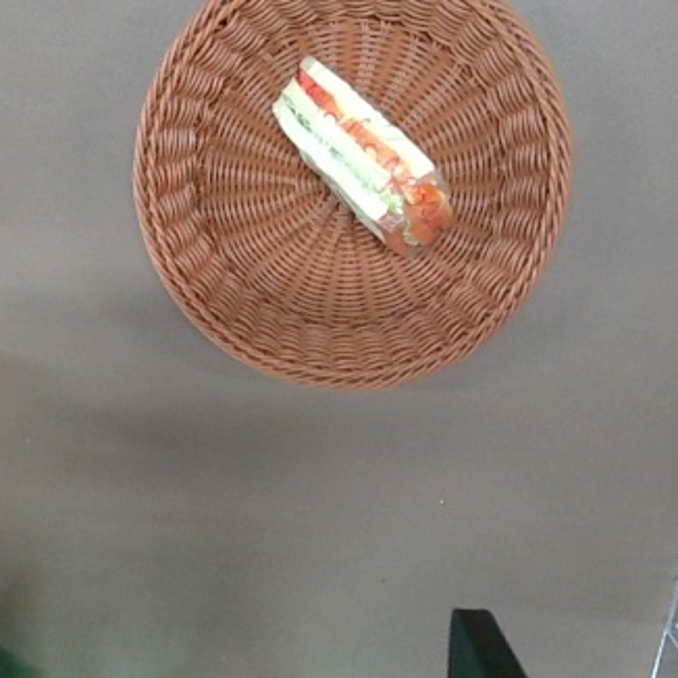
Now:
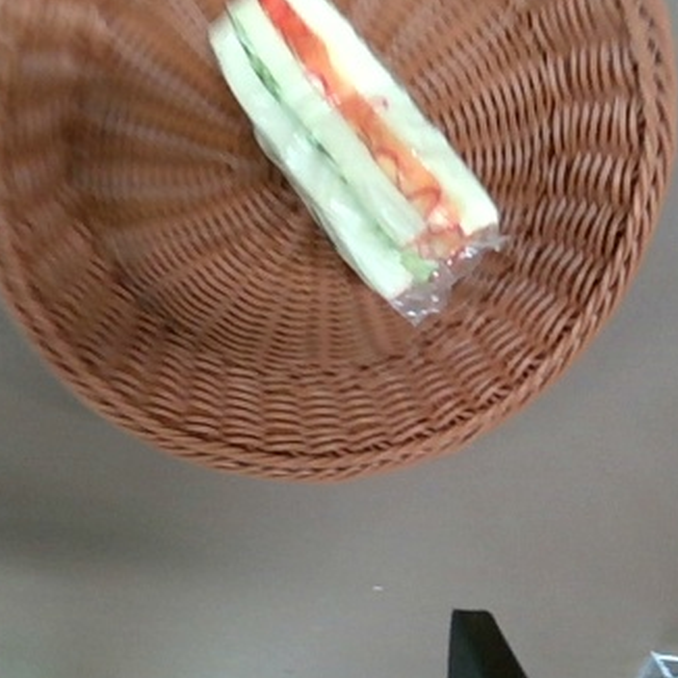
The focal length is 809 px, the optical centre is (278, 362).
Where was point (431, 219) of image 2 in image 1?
[394, 172]
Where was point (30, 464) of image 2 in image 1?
[181, 413]
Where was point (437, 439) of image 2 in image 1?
[449, 350]
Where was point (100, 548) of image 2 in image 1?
[233, 477]
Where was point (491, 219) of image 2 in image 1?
[430, 169]
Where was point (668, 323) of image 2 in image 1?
[621, 264]
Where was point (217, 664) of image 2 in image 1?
[327, 576]
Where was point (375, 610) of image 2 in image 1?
[443, 521]
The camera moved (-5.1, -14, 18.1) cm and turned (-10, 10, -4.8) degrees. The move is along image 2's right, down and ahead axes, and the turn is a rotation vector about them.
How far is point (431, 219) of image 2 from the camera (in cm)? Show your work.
Match in image 1: (394, 172)
Lens distortion: small
Corrected for the turn = (394, 172) rotated by (10, -10, 4.8) degrees = (277, 23)
Disparity in y = 23 − 219 = -196 px
Pixels from centre = 23 − 362 = -339 px
Depth = (focal length × move down − pixels from centre × move ahead) ÷ disparity = (809 × (-14) − (-339) × 18.1) ÷ (-196) = (-11326 − (-6135.9)) ÷ (-196) = -5190.1 ÷ (-196) = 26.5 cm
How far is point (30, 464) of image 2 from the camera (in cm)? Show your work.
Match in image 1: (181, 413)
Lens distortion: small
Corrected for the turn = (181, 413) rotated by (10, -10, 4.8) degrees = (34, 256)
Disparity in y = 256 − 464 = -208 px
Pixels from centre = 256 − 362 = -106 px
Depth = (focal length × move down − pixels from centre × move ahead) ÷ disparity = (809 × (-14) − (-106) × 18.1) ÷ (-208) = (-11326 − (-1918.6)) ÷ (-208) = -9407.4 ÷ (-208) = 45.2 cm
